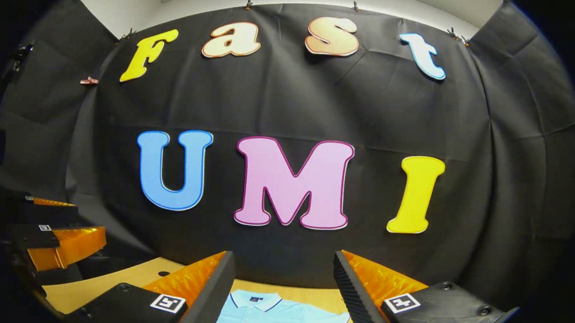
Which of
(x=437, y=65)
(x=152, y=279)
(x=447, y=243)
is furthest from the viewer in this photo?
(x=437, y=65)

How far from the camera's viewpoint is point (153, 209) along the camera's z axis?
626 millimetres

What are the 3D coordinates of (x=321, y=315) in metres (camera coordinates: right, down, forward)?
(0.111, 0.551, 0.460)

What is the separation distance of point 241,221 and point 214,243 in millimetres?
160

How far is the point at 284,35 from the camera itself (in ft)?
2.221

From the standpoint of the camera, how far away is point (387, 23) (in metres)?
0.661

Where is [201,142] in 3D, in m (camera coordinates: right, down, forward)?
(-0.282, -0.072, 0.624)

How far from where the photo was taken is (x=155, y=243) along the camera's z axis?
665mm

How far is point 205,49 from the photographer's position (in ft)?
2.162

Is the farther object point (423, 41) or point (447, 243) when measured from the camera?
point (423, 41)

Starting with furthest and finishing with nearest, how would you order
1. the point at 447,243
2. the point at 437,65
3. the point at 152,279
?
1. the point at 437,65
2. the point at 447,243
3. the point at 152,279

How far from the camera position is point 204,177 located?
2.052 feet

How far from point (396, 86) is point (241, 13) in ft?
2.537

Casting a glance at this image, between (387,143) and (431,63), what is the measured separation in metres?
0.534

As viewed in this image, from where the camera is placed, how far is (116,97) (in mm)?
636

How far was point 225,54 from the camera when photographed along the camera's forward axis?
0.661m

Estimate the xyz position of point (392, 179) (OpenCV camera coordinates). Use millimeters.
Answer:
(346, 68, 604)

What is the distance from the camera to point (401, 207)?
59.6 cm

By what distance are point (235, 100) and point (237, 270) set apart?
27.90 inches

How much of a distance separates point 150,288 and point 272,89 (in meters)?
0.678

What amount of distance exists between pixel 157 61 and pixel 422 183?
1.181 m

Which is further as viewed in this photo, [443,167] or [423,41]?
[423,41]
